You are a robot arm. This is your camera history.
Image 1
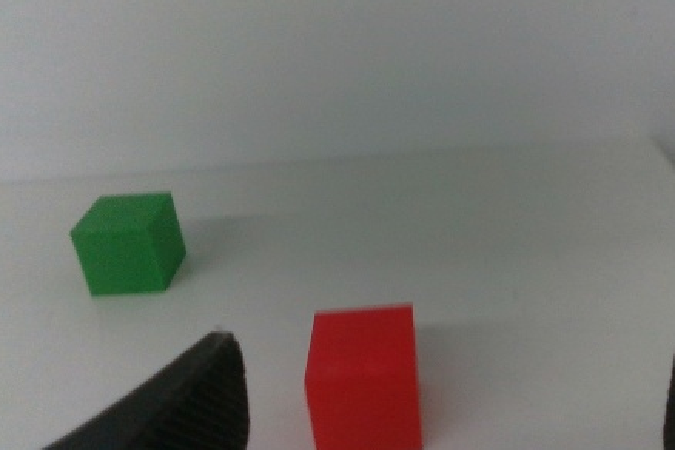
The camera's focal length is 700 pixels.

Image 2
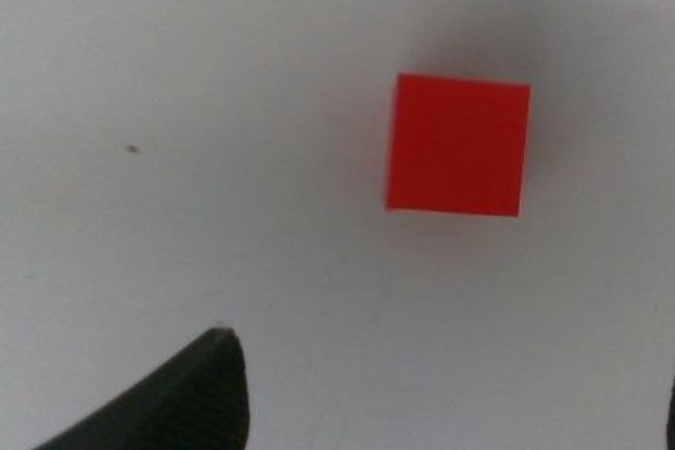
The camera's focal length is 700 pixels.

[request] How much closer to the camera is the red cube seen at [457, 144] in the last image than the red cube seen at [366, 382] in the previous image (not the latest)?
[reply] 5.4 cm
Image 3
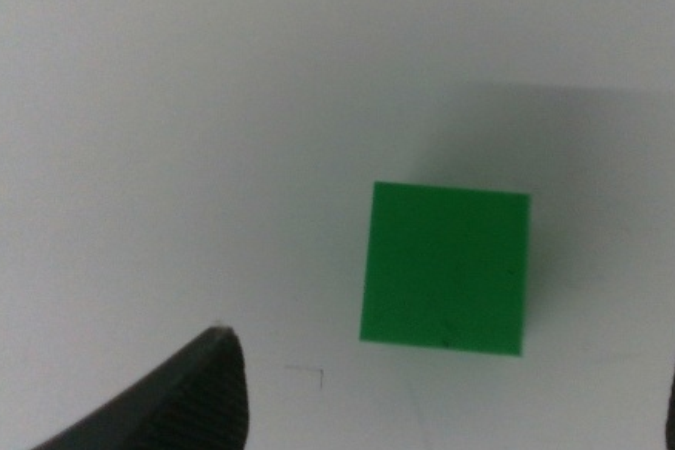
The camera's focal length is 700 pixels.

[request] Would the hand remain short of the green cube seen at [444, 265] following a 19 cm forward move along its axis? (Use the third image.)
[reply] no
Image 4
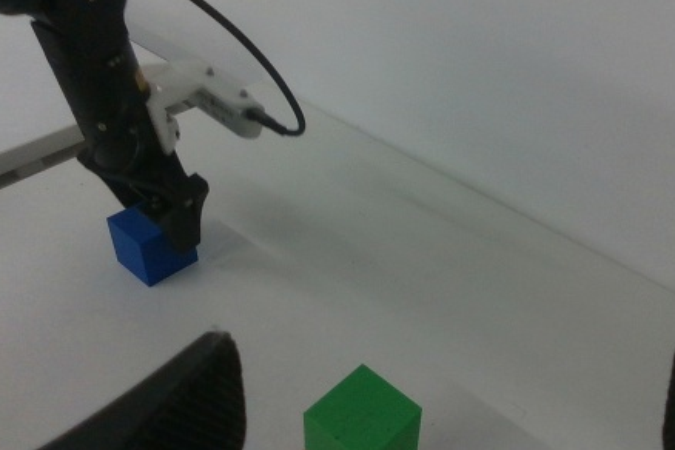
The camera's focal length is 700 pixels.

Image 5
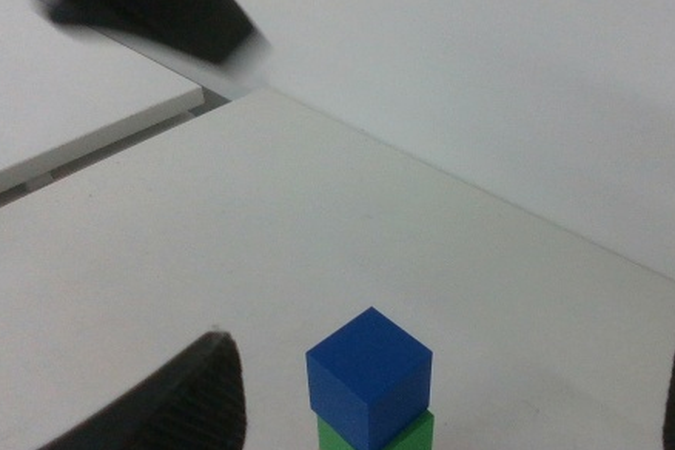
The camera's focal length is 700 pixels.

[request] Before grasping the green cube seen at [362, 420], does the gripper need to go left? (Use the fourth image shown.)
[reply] yes
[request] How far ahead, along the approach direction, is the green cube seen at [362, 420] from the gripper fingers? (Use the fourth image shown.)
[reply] roughly 23.3 cm
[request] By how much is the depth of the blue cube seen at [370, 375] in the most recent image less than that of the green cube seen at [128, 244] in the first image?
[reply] 8.5 cm
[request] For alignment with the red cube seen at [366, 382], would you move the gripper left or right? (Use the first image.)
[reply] left
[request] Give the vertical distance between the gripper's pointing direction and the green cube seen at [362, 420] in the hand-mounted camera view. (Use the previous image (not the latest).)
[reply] down by 18.7 cm
